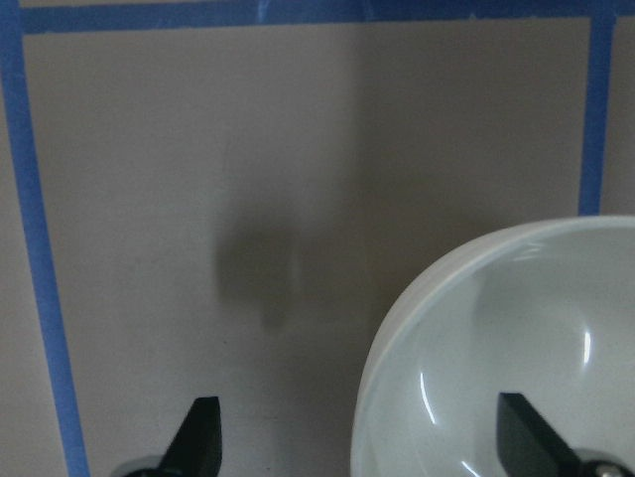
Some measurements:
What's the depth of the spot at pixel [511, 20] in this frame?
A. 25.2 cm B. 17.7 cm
B.
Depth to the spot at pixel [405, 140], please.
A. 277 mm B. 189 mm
B.
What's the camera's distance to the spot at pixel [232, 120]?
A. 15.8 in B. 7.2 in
B.
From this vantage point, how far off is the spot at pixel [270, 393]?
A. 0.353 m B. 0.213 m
B.
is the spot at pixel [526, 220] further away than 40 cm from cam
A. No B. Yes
A.
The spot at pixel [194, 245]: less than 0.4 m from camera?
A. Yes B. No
A.
